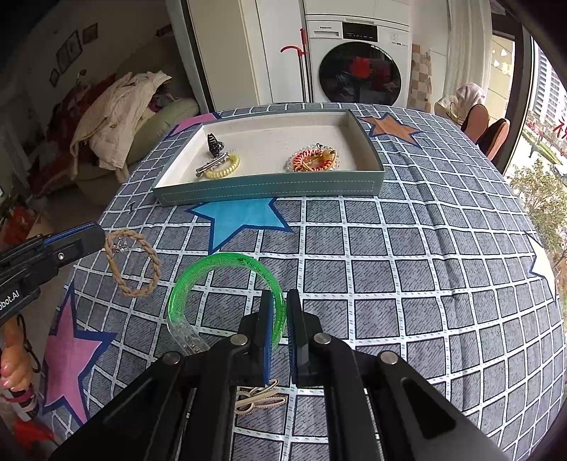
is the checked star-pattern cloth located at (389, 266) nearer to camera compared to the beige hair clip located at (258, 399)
No

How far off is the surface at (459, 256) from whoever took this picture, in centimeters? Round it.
About 17 centimeters

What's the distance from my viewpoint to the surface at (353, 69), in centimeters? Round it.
About 89 centimeters

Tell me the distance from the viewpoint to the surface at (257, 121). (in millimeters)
About 366 millimeters

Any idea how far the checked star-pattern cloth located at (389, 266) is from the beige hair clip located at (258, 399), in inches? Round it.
About 6 inches

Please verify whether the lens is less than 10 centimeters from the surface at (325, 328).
No

